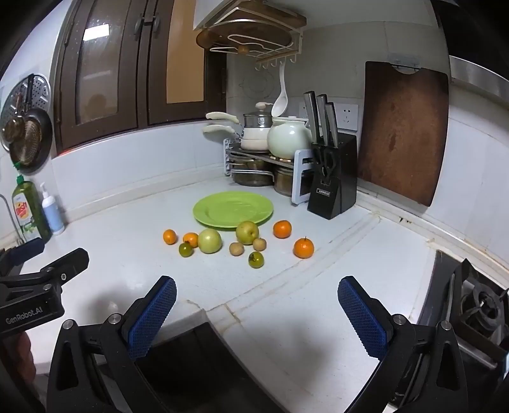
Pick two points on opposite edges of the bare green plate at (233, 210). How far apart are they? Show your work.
Physical size ≈ 22.1 cm
Edges: (192, 210), (273, 210)
Apparent size = 273 - 192 = 81 px
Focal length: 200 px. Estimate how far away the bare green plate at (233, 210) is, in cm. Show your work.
Distance = focal length · physical size / apparent size = 200 · 22.1 / 81 = 54.6 cm
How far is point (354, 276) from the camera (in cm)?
32.4
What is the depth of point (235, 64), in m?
0.649
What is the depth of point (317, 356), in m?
0.197
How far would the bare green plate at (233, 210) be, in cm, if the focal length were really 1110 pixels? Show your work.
Distance = focal length · physical size / apparent size = 1110 · 22.1 / 81 = 302.9 cm
